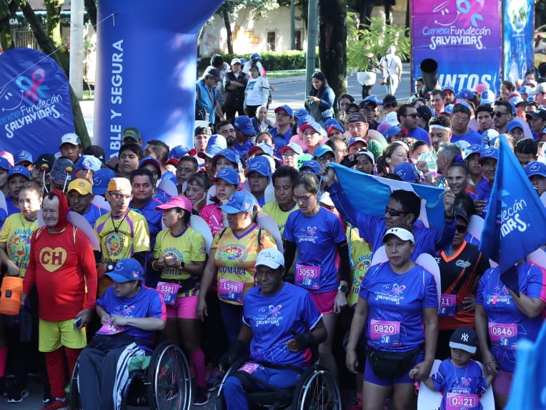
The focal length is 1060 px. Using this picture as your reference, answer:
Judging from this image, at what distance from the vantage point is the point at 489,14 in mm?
18468

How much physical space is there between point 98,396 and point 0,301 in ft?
4.22

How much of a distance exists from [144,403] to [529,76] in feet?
47.0

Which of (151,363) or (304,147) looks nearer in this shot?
(151,363)

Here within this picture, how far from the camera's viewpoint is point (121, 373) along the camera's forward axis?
294 inches

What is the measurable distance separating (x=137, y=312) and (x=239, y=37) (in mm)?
52110

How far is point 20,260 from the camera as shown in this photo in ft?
28.1

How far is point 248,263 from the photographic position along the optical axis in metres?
8.01

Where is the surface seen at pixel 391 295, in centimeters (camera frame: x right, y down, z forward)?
(75, 56, 665)

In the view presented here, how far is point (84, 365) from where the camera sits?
7.58m

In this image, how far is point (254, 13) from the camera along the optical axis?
2046 inches

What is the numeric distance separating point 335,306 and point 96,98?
592 centimetres

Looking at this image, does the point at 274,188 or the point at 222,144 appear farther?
the point at 222,144

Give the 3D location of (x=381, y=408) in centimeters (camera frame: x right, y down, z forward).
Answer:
(69, 127, 670)

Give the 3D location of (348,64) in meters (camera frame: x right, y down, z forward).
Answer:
(2.18, -4.05, 30.49)

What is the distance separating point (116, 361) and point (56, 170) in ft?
12.1

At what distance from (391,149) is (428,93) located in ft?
24.7

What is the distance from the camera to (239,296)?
26.6 feet

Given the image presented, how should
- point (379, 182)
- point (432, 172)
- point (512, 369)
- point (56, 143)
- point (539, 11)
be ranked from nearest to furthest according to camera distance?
point (512, 369) < point (379, 182) < point (432, 172) < point (56, 143) < point (539, 11)

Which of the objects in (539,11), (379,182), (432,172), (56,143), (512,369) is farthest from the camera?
(539,11)

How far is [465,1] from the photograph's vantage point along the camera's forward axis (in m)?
18.5

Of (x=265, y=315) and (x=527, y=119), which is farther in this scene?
(x=527, y=119)

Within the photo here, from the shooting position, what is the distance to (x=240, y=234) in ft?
26.5
